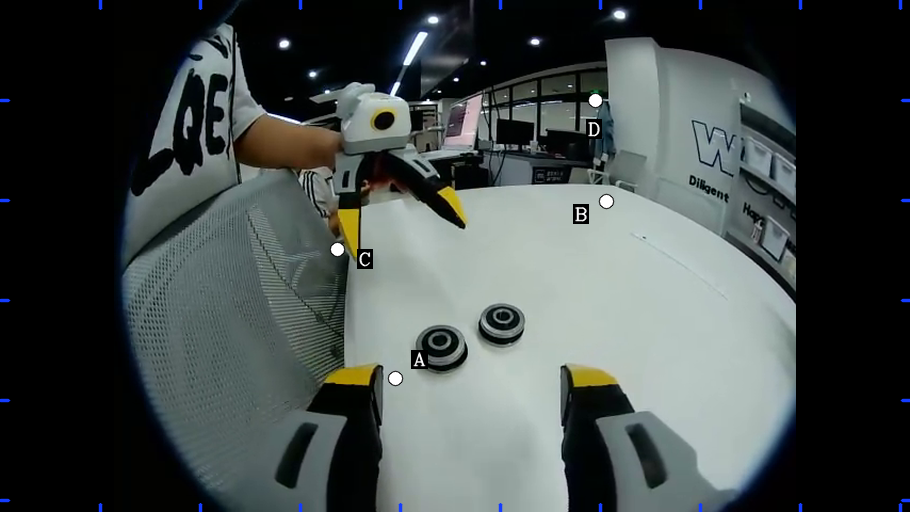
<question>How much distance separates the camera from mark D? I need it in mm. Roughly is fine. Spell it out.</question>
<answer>Two thousand two hundred sixty-one millimetres.</answer>
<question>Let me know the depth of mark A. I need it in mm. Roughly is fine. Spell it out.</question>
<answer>One hundred sixty-seven millimetres.</answer>
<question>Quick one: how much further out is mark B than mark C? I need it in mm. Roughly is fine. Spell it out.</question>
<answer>Three hundred thirty millimetres.</answer>
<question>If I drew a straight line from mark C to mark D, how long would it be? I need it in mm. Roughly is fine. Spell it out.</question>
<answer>Three thousand six hundred eighty-seven millimetres.</answer>
